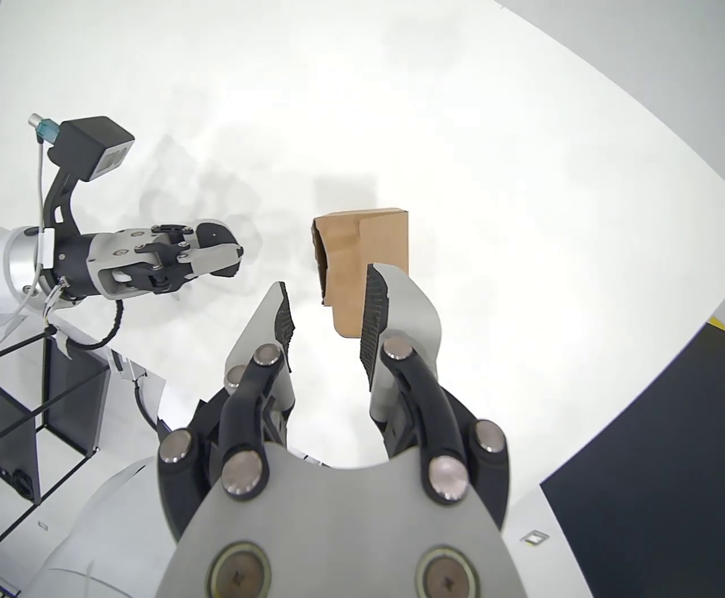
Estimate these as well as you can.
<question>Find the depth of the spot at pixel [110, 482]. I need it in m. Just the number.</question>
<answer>0.401</answer>
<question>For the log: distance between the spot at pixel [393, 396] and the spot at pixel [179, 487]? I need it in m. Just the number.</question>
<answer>0.058</answer>
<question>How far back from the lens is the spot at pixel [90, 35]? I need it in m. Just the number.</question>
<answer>0.273</answer>
